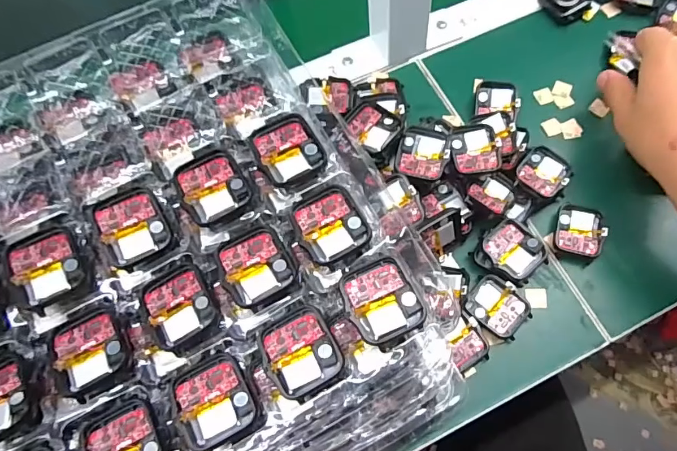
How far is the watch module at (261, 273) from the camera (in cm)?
25.1
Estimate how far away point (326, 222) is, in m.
0.254
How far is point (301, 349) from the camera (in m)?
0.231
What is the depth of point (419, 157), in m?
0.336
